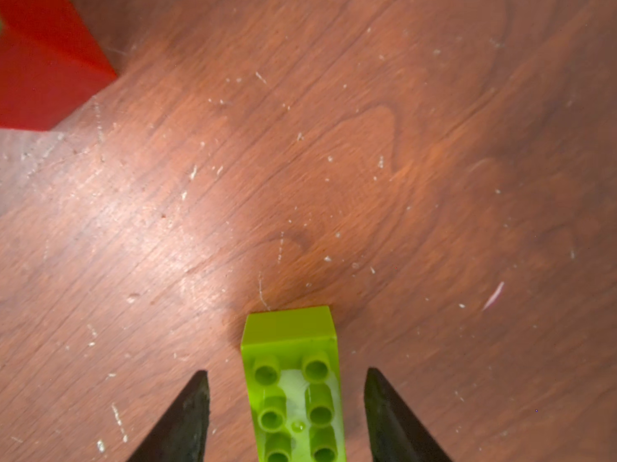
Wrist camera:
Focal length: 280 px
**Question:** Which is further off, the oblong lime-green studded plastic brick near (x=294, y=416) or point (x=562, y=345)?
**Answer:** Point (x=562, y=345).

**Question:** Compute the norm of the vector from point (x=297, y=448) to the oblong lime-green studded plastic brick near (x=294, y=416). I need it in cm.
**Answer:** 1.2 cm.

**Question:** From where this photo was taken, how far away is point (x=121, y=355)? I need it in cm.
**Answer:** 10.7 cm.

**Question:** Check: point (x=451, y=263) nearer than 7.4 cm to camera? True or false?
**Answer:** False.

